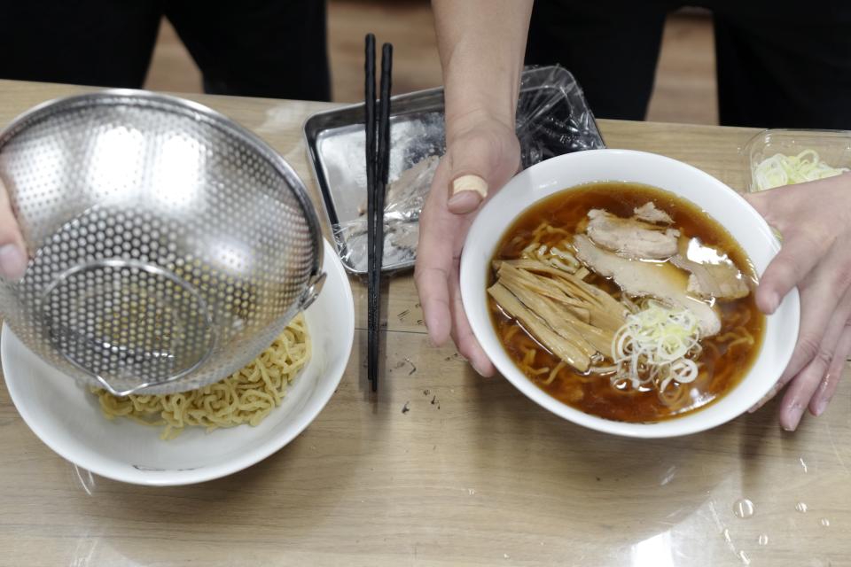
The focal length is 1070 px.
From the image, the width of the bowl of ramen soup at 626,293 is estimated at 8.0 inches.
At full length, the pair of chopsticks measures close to 8.9 inches.
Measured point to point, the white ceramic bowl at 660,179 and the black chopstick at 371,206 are 7.1 inches apart.
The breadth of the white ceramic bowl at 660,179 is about 8.0 inches.
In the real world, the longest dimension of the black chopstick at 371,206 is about 8.7 inches.
